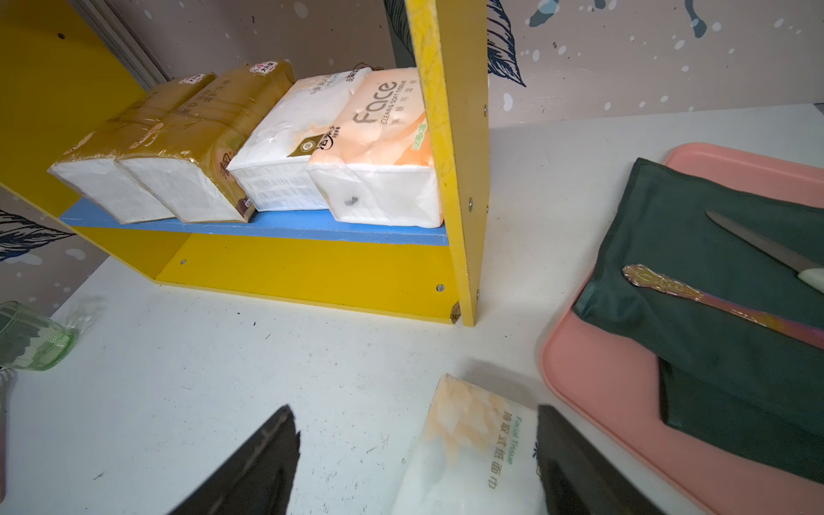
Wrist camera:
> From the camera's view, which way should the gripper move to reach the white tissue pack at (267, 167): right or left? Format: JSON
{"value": "left"}
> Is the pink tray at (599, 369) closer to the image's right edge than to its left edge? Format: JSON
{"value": "yes"}
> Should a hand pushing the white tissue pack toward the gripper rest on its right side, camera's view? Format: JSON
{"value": "no"}
